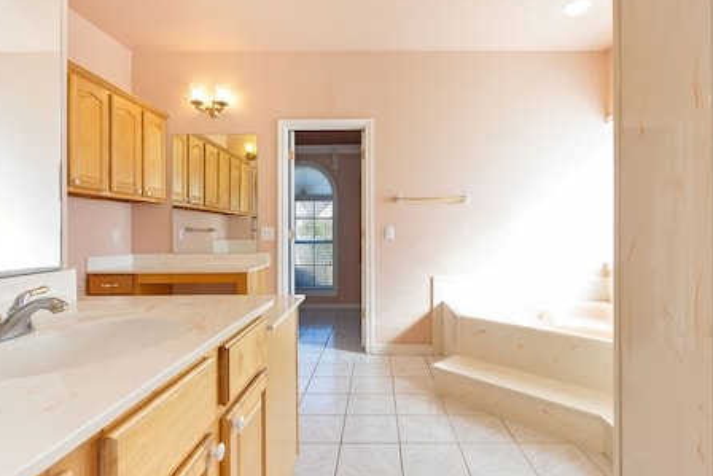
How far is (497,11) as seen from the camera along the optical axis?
8.07ft

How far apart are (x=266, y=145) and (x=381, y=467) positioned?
8.06ft

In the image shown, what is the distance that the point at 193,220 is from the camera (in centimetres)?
317

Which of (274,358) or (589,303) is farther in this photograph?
(589,303)

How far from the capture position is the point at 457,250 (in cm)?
313

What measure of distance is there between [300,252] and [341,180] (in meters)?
1.25

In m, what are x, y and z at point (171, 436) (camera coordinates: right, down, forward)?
(-0.32, 0.35, 0.69)

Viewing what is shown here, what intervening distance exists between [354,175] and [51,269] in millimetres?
4495

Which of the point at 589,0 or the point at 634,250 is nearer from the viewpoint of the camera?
the point at 634,250

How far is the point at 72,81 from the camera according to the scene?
2.07m

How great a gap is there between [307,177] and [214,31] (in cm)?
295

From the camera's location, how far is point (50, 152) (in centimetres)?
119

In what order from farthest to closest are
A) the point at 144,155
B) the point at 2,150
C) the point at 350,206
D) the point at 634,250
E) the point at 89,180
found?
the point at 350,206, the point at 144,155, the point at 89,180, the point at 634,250, the point at 2,150

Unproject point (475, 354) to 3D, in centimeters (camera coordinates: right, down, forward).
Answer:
(81, 78, 254)

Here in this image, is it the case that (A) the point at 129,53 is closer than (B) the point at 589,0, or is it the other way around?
(B) the point at 589,0

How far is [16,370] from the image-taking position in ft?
2.77

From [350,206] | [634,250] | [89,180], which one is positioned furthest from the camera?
[350,206]

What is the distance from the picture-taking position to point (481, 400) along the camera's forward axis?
7.30 feet

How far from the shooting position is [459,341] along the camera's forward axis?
2648 mm

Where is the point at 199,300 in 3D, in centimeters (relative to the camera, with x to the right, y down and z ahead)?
(-51, 20, 127)

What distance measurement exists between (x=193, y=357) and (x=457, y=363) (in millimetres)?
2091

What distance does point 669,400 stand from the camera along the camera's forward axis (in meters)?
1.11

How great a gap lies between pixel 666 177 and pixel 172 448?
1.45 metres
